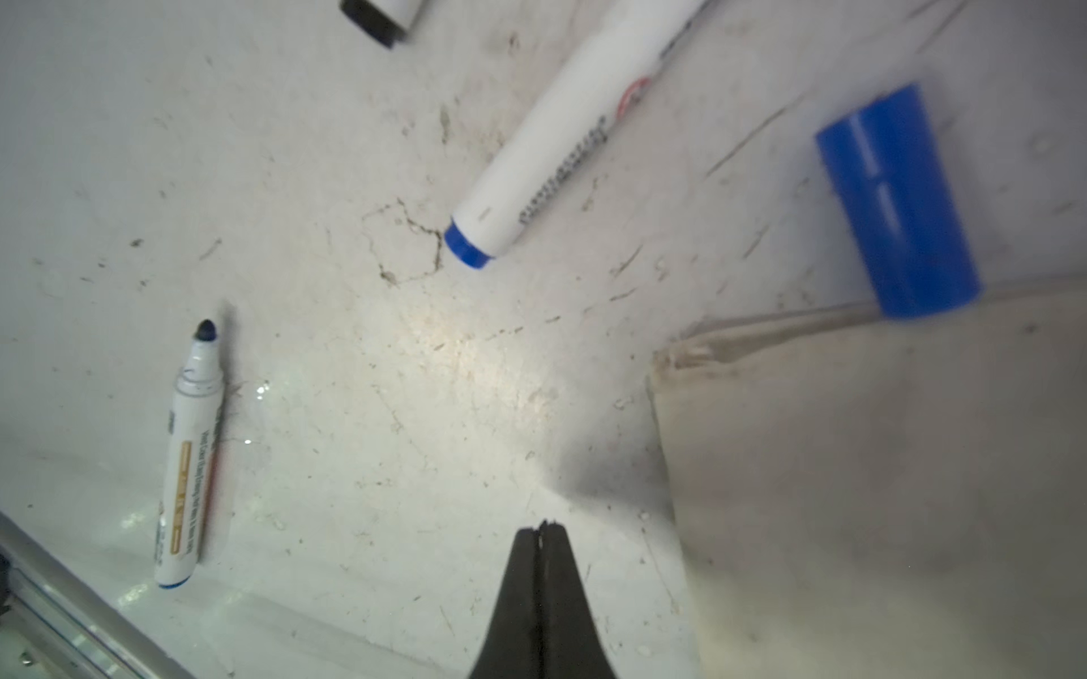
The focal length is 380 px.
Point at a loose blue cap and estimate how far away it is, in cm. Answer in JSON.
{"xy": [896, 200], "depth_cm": 6.3}
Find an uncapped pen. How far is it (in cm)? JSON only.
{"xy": [188, 459], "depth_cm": 14.2}
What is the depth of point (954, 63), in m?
0.064
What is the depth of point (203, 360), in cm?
13.0
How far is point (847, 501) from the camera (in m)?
0.085
